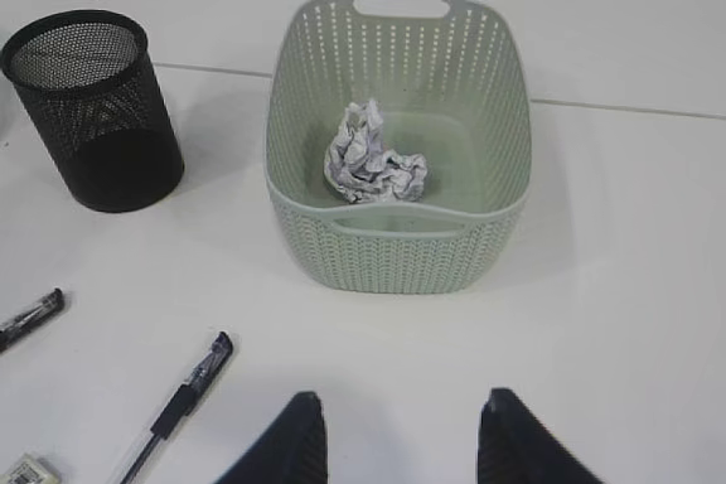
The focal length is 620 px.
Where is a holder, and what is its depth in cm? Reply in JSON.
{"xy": [95, 106], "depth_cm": 36.5}
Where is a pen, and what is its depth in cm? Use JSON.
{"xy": [140, 460], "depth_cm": 32.7}
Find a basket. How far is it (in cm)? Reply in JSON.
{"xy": [400, 241], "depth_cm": 33.3}
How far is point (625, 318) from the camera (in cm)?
39.5
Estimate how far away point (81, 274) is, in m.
0.40
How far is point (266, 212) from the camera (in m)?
0.44
